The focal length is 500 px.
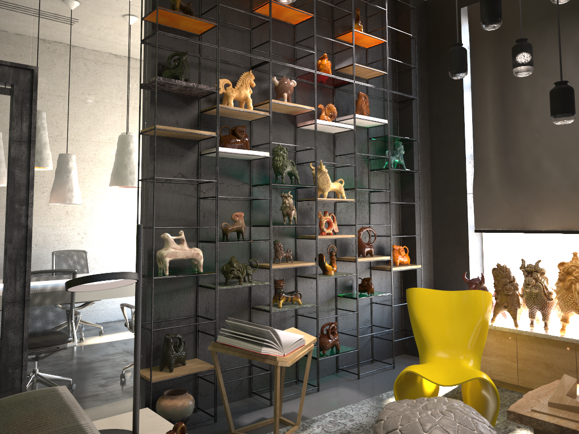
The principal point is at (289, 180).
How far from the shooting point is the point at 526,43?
3146 millimetres

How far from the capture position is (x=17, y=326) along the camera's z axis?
3079 mm

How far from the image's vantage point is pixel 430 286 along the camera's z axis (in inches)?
214

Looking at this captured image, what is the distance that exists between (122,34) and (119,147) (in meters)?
0.83

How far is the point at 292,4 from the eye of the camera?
465 centimetres

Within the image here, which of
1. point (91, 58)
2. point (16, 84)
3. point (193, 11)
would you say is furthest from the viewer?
point (193, 11)

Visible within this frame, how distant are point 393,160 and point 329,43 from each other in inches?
52.9

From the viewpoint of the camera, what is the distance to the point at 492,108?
16.6 feet

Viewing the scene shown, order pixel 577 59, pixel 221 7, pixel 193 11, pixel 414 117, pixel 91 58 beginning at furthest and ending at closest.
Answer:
pixel 414 117 → pixel 577 59 → pixel 221 7 → pixel 193 11 → pixel 91 58

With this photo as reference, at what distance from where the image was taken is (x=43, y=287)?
319cm

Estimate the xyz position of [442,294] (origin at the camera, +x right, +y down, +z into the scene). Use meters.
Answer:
(1.21, 0.90, 3.95)

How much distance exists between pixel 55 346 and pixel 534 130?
4362 millimetres

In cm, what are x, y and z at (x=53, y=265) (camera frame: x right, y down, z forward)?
(-153, 55, 324)

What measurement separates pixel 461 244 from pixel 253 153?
2619 millimetres

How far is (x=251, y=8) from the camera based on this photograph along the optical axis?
4329mm

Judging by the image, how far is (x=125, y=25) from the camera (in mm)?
3664

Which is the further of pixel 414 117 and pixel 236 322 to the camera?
pixel 414 117

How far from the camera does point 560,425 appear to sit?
272 centimetres

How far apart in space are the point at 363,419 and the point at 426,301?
993 millimetres

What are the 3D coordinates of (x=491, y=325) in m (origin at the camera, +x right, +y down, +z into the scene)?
(1.72, 1.24, 4.27)

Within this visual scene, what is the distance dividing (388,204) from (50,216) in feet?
11.0

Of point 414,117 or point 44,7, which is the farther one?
point 414,117

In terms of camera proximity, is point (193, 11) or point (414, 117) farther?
point (414, 117)
